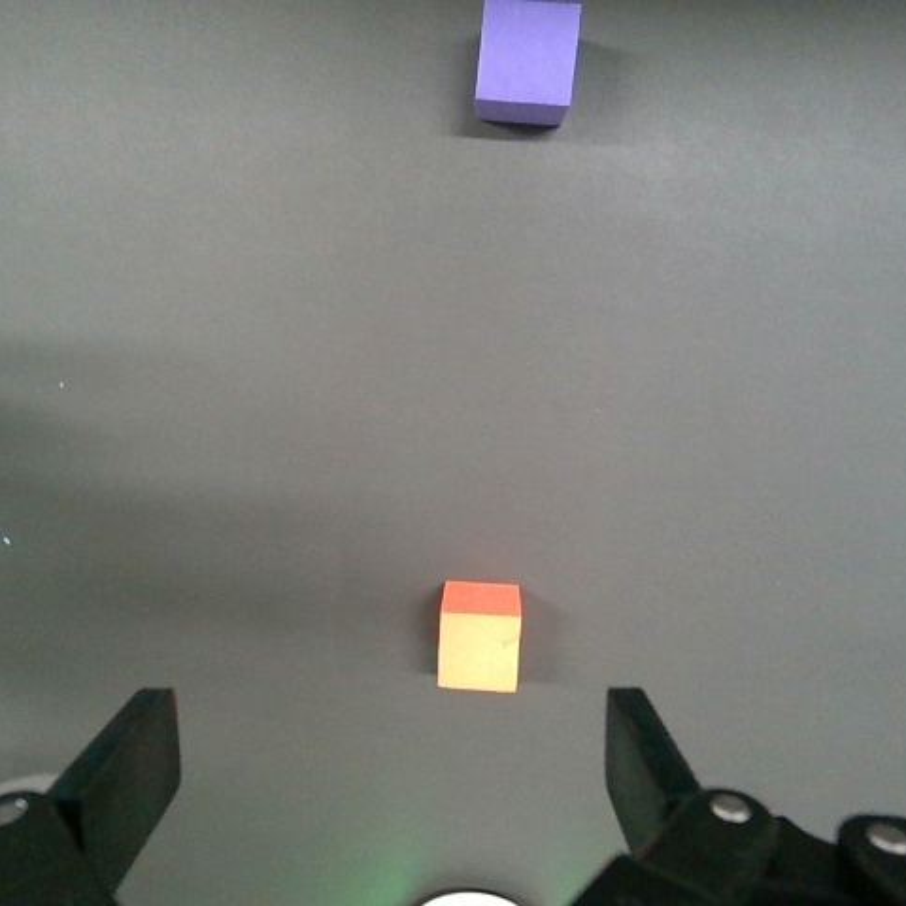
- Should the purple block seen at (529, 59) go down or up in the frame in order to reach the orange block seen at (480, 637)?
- Down.
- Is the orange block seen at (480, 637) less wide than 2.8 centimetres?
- No.
